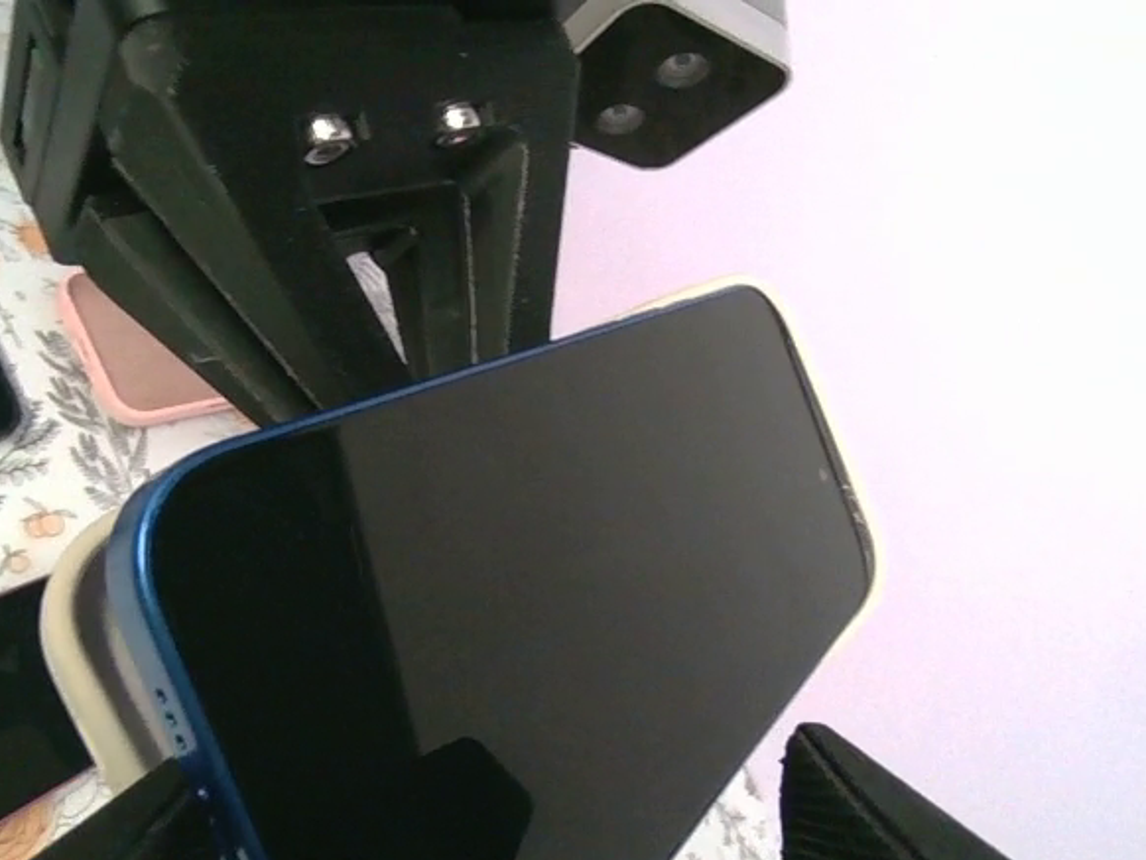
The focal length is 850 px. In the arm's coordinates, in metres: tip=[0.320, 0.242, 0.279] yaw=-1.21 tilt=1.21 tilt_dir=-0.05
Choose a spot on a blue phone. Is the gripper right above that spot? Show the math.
Blue phone: pixel (536, 611)
Where the gripper would land: (518, 782)
Offset right in the image: about -0.001 m
Offset up in the image: about 0.020 m
Image right, in the arm's axes = (cos(yaw), sin(yaw)) = (cos(-1.21), sin(-1.21)) = (0.353, -0.936)
Image up, in the arm's axes = (-sin(yaw), cos(yaw)) = (0.936, 0.353)
Move = offset right * image right + offset up * image up = -0.001 * (0.353, -0.936) + 0.020 * (0.936, 0.353) = (0.018, 0.008) m
Target = tip + move = (0.320, 0.242) + (0.018, 0.008) = (0.338, 0.250) m
Distance to move = sqrt(0.018^2 + 0.008^2) = 0.01970 m
Lined up (within 0.02 m)? 0.01970 < 0.02, so yes
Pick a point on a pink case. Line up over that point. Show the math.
Pink case: pixel (142, 374)
Where the gripper would land: (518, 782)
Offset right in the image: about 0.013 m, ignoring height (the point only appears left of the landing spot because of the viewpoint)
Offset up in the image: about 0.223 m
Image right, in the arm's axes = (cos(yaw), sin(yaw)) = (cos(-1.21), sin(-1.21)) = (0.353, -0.936)
Image up, in the arm's axes = (-sin(yaw), cos(yaw)) = (0.936, 0.353)
Move = offset right * image right + offset up * image up = 0.013 * (0.353, -0.936) + 0.223 * (0.936, 0.353) = (0.213, 0.067) m
Target = tip + move = (0.320, 0.242) + (0.213, 0.067) = (0.533, 0.309) m
Distance to move = sqrt(0.213^2 + 0.067^2) = 0.223 m
Lined up to begin with (within 0.02 m)? 0.223 >= 0.02, so no
